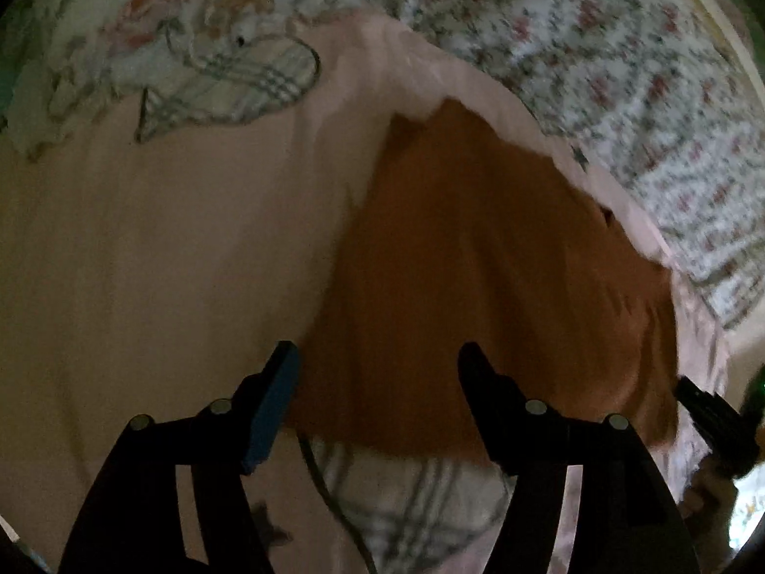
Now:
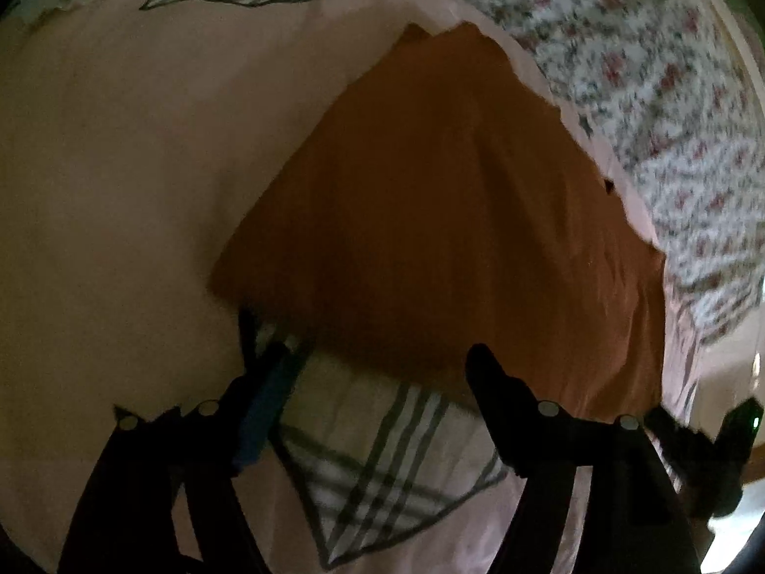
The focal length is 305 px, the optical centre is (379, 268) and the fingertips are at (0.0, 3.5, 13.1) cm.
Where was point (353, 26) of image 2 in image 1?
[343, 131]
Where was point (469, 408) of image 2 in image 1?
[479, 464]
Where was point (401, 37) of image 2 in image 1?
[390, 131]
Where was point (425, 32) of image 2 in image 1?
[412, 123]
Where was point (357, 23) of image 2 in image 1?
[345, 125]
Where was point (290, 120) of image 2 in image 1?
[306, 259]
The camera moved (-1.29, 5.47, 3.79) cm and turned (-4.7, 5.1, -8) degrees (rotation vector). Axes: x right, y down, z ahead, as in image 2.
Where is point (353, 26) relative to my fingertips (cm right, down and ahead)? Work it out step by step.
Match in image 1: (343, 131)
Lens distortion: too large to triangulate
Depth by eye ≈ 19.2 cm
Right of the camera ≈ -2.1 cm
Down from the camera ≈ -19.9 cm
From the fingertips = (right, down, depth) − fingertips = (-2.1, -19.9, 19.2) − (0.0, 3.5, 13.1) = (-2.1, -23.4, 6.1) cm
Between the fingers? no
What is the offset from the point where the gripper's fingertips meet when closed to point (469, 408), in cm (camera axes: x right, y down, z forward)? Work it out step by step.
Match in image 1: (479, 464)
Lens distortion: too large to triangulate
Depth by eye ≈ 13.7 cm
Right of the camera ≈ 4.5 cm
Down from the camera ≈ 7.0 cm
From the fingertips = (right, down, depth) − fingertips = (4.5, 7.0, 13.7) − (0.0, 3.5, 13.1) = (4.5, 3.5, 0.6) cm
Between the fingers? no
